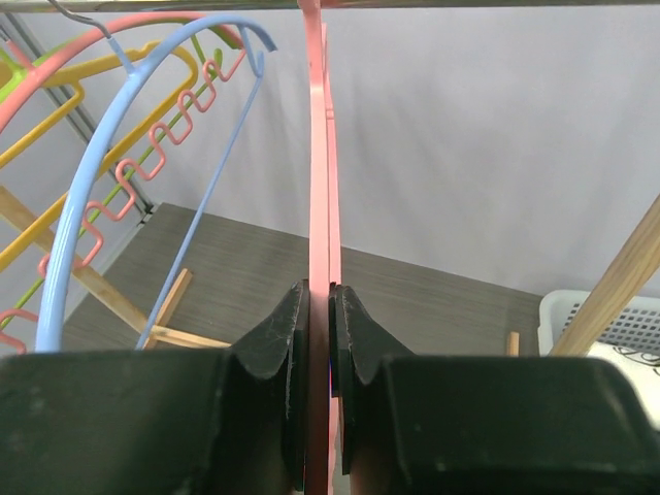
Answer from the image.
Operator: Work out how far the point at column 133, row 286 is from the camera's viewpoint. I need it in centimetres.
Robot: 79.2 centimetres or so.
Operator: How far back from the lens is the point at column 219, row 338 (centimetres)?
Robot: Depth: 70.0 centimetres.
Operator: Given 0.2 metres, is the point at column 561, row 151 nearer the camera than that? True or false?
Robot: False.
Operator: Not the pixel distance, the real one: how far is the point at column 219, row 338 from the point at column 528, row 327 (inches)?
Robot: Just about 20.3 inches.
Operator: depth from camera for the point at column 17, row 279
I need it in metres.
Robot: I'd say 0.728 metres.
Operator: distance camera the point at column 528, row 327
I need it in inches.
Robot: About 25.4 inches.
